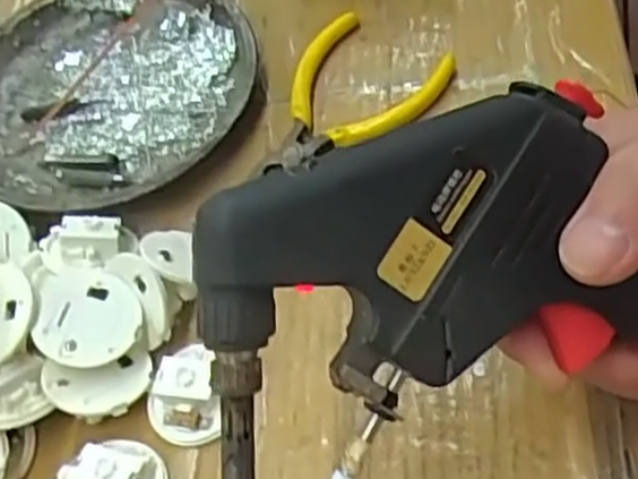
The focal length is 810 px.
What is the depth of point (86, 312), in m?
0.304
